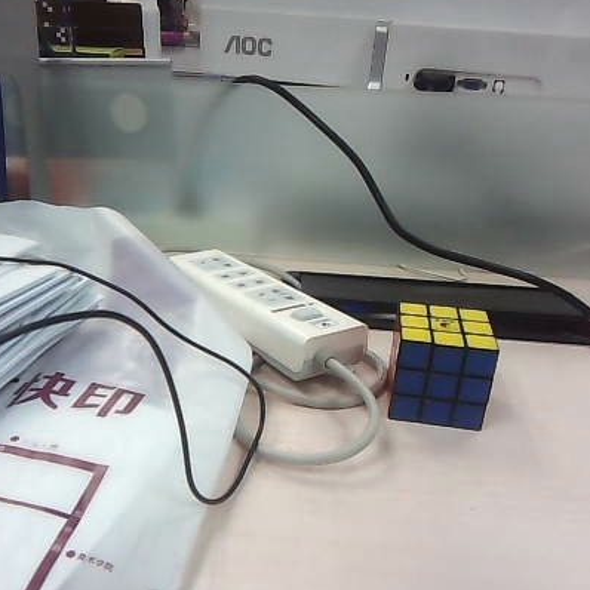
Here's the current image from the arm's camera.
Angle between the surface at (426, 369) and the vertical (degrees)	1°
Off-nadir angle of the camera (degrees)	66°
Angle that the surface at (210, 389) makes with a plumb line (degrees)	75°
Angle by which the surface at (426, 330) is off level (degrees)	0°
